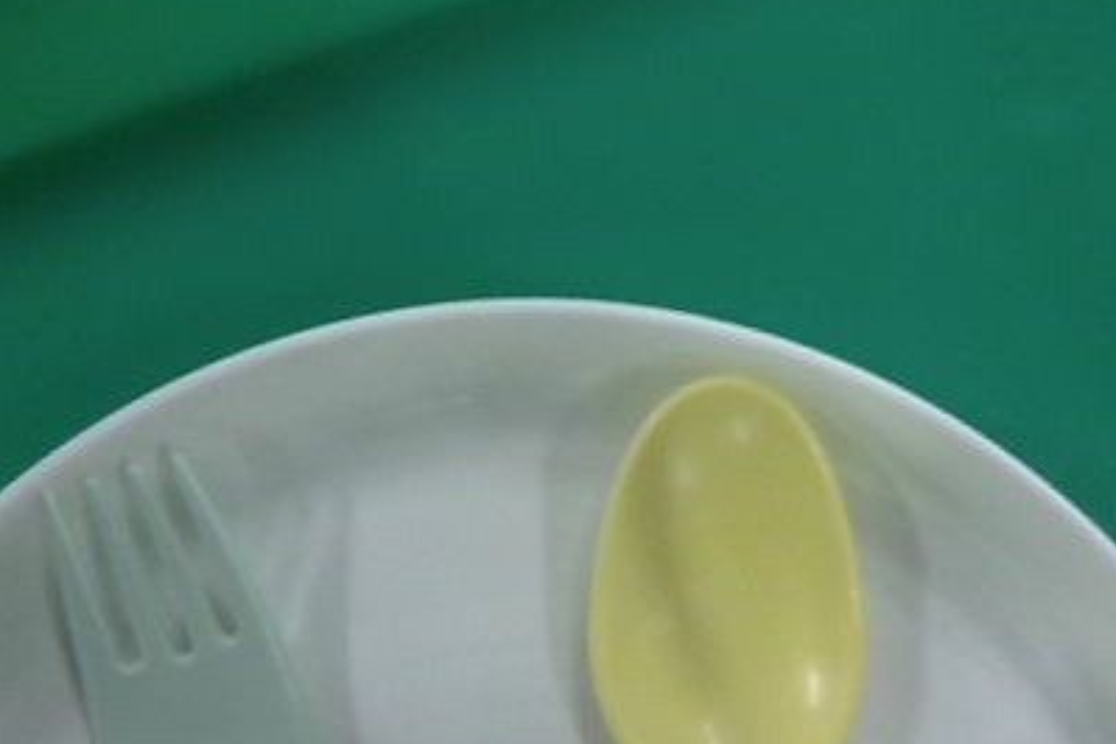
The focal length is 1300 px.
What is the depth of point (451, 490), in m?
0.166
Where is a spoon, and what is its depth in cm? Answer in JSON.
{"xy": [725, 630], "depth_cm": 15.7}
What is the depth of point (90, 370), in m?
0.170
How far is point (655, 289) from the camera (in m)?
0.172
